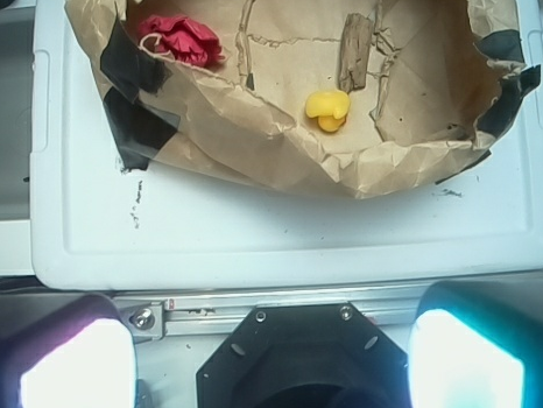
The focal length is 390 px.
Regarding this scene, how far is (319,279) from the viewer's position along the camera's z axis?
295 mm

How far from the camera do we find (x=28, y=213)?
30.6 centimetres

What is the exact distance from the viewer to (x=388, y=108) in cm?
29.9

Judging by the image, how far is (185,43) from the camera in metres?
0.260

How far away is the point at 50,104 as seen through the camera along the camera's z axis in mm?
305

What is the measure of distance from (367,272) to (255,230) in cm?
9.0

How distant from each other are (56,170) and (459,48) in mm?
337

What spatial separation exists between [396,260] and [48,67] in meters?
0.325

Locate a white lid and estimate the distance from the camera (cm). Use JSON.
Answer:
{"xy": [290, 224], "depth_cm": 29.8}

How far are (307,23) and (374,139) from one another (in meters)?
0.110

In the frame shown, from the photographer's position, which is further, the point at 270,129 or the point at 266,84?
the point at 266,84

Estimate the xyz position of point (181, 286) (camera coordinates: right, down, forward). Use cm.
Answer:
(-7.0, 6.4, 29.8)

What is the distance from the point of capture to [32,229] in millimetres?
302

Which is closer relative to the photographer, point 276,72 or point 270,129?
point 270,129

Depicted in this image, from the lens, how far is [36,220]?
302 mm

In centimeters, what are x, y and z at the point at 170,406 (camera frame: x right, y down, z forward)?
(-7.7, 15.6, 29.4)

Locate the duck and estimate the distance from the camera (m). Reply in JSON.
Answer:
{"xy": [325, 108], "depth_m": 0.279}

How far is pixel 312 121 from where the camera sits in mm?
301
